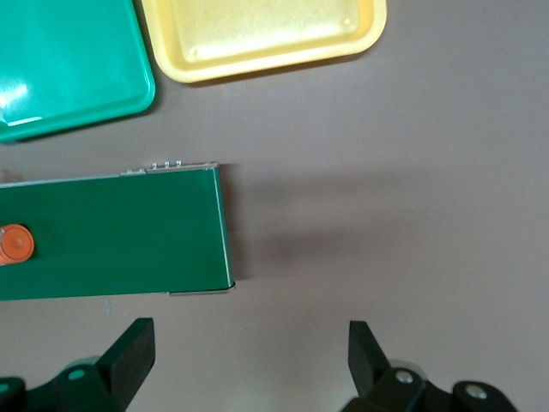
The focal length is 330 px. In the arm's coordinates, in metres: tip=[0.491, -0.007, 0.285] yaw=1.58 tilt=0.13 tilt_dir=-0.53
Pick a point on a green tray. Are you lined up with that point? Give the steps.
Green tray: at (141, 231)
Going straight down, the gripper lands at: (280, 203)
Error right in the picture ~ -0.162 m
Error up in the picture ~ -0.019 m
Picture right, in the arm's axes = (cos(yaw), sin(yaw)) = (cos(1.58), sin(1.58)) = (-0.009, 1.000)
Picture up, in the arm's axes = (-sin(yaw), cos(yaw)) = (-1.000, -0.009)
Move = error right * picture right + error up * picture up = -0.162 * (-0.009, 1.000) + (-0.019) * (-1.000, -0.009) = (0.020, -0.162) m
New position = tip + move = (0.491, -0.007) + (0.020, -0.162) = (0.511, -0.169) m
Length of the move = sqrt(0.020**2 + (-0.162)**2) = 0.163 m
Lined up (within 0.02 m)? 0.163 >= 0.02, so no
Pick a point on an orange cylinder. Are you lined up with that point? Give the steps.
Orange cylinder: at (15, 238)
Going straight down, the gripper lands at: (280, 203)
Error right in the picture ~ -0.308 m
Error up in the picture ~ -0.023 m
Picture right, in the arm's axes = (cos(yaw), sin(yaw)) = (cos(1.58), sin(1.58)) = (-0.009, 1.000)
Picture up, in the arm's axes = (-sin(yaw), cos(yaw)) = (-1.000, -0.009)
Move = error right * picture right + error up * picture up = -0.308 * (-0.009, 1.000) + (-0.023) * (-1.000, -0.009) = (0.026, -0.308) m
New position = tip + move = (0.491, -0.007) + (0.026, -0.308) = (0.517, -0.315) m
Length of the move = sqrt(0.026**2 + (-0.308)**2) = 0.309 m
Lined up (within 0.02 m)? 0.309 >= 0.02, so no
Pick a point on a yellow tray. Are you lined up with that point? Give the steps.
Yellow tray: at (204, 39)
Going straight down, the gripper lands at: (280, 203)
Error right in the picture ~ -0.090 m
Error up in the picture ~ 0.205 m
Picture right, in the arm's axes = (cos(yaw), sin(yaw)) = (cos(1.58), sin(1.58)) = (-0.009, 1.000)
Picture up, in the arm's axes = (-sin(yaw), cos(yaw)) = (-1.000, -0.009)
Move = error right * picture right + error up * picture up = -0.090 * (-0.009, 1.000) + 0.205 * (-1.000, -0.009) = (-0.204, -0.092) m
New position = tip + move = (0.491, -0.007) + (-0.204, -0.092) = (0.287, -0.099) m
Length of the move = sqrt((-0.204)**2 + (-0.092)**2) = 0.224 m
Lined up (within 0.02 m)? 0.224 >= 0.02, so no
